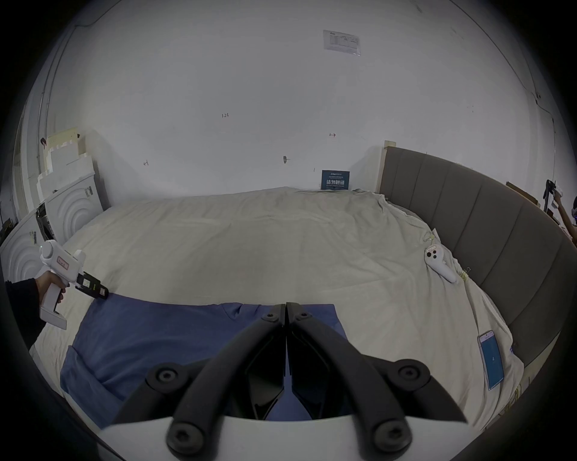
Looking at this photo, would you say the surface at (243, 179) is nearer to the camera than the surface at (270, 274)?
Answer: no
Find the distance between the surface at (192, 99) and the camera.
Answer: about 69.1cm
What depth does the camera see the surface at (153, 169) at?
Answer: about 88.1cm
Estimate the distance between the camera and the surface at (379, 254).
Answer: about 43.0cm
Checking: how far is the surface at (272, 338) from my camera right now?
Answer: about 7.3cm
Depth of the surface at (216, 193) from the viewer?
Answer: about 100.4cm
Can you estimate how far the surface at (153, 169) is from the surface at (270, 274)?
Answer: about 114.2cm
